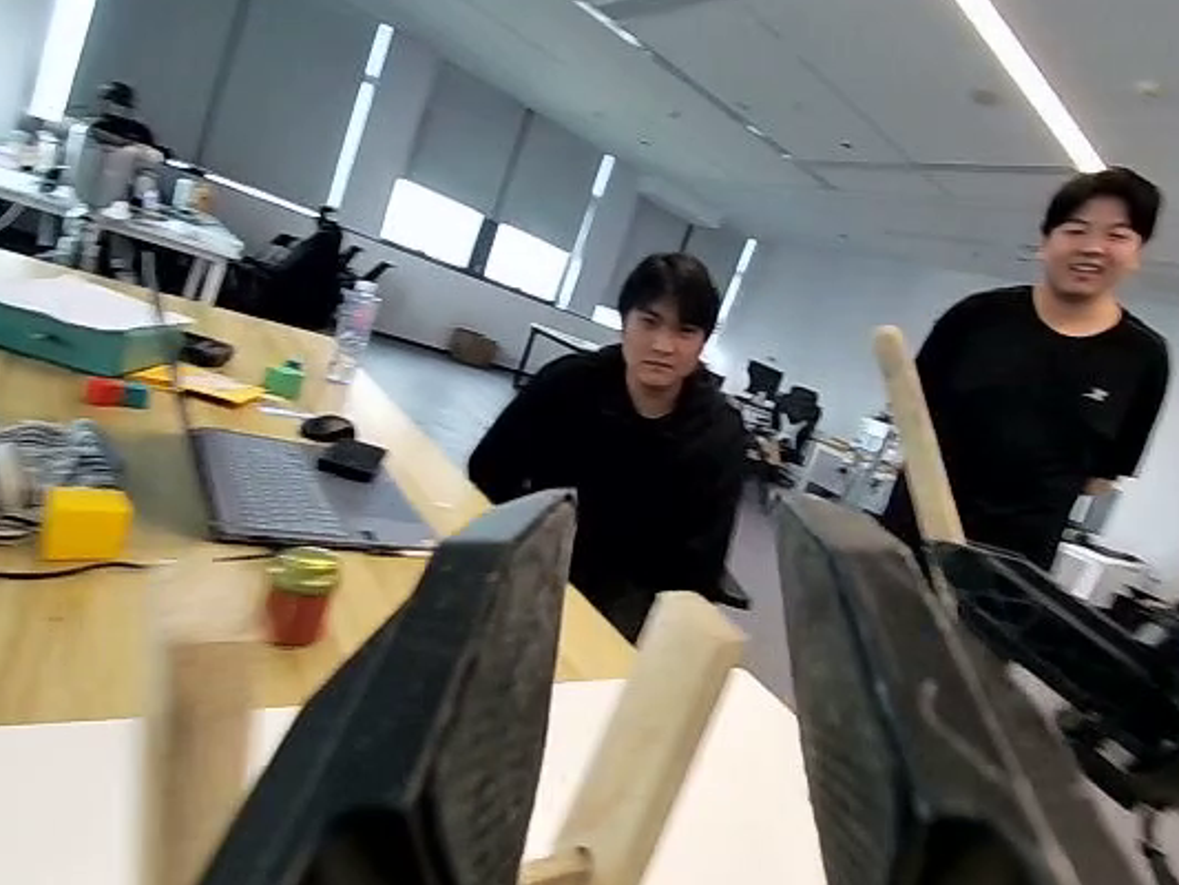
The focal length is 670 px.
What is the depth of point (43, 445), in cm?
63.3
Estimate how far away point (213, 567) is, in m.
0.61
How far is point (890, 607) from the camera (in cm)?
6.5
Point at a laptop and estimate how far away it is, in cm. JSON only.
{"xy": [270, 494], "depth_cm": 77.2}
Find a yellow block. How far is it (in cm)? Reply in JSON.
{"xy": [85, 521], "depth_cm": 55.7}
